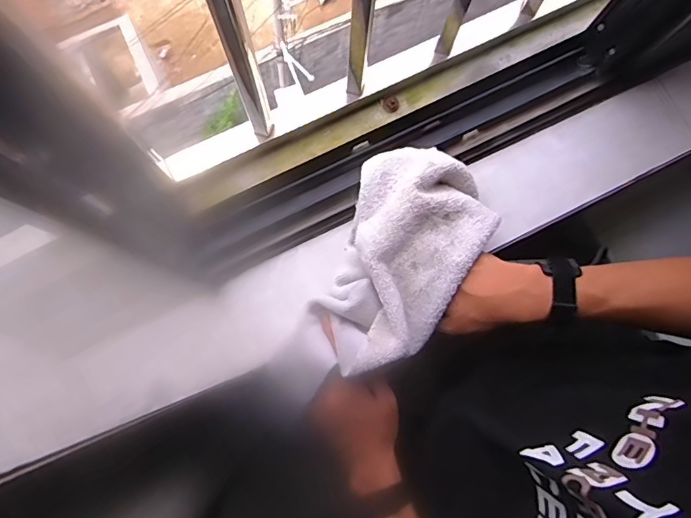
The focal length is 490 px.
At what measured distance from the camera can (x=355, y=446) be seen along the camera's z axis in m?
0.496

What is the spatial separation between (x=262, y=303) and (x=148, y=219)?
0.478ft

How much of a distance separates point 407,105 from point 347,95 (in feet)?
0.252

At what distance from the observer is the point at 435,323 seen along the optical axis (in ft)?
1.589

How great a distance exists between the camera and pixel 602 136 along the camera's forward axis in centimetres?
59.8

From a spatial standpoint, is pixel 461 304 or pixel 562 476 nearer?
pixel 562 476

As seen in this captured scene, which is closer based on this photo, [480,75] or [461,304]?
[461,304]

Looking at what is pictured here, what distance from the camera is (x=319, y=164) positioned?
0.583 m

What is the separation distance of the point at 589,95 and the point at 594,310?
0.302 m

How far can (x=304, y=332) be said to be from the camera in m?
0.508

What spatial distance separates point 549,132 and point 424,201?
22.1 cm

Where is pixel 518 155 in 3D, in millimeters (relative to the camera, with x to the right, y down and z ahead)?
(206, -123, 586)

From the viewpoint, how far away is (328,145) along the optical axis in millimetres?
607

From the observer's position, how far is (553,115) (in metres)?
0.597

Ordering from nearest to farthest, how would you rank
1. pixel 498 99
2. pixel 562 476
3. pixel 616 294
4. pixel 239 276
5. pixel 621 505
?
pixel 621 505
pixel 562 476
pixel 616 294
pixel 239 276
pixel 498 99

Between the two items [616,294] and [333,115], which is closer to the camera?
[616,294]

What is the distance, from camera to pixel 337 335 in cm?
50.2

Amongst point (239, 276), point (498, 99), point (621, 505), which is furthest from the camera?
point (498, 99)

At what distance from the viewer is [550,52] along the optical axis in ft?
2.003

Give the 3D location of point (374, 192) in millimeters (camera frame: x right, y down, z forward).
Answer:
(30, -70, 517)

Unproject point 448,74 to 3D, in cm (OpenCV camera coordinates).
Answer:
(13.2, -23.8, 63.4)

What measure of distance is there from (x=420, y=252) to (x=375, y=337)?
0.317 feet

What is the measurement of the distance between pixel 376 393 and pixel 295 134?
328mm
